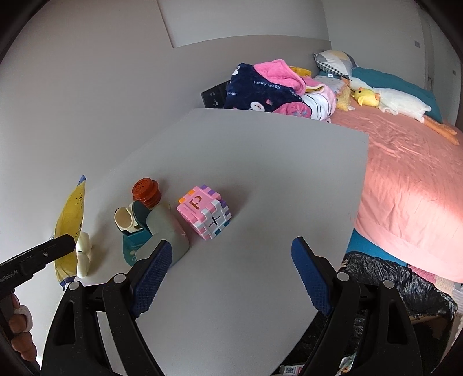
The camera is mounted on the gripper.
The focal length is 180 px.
(1) Any idea how wide the pink cube is?
Solution: 54 mm
